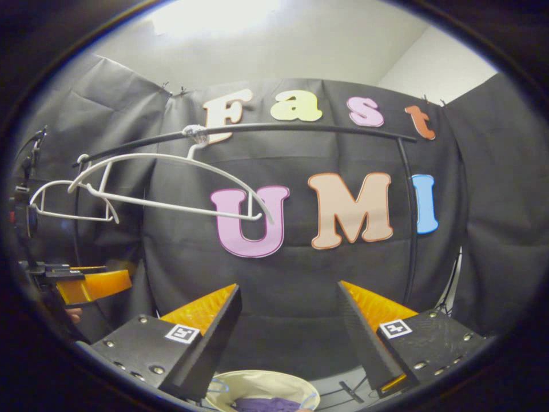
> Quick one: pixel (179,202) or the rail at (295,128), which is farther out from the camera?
pixel (179,202)
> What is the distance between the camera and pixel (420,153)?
26.3 in
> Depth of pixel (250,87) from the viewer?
31.7 in
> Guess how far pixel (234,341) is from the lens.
22.0 in
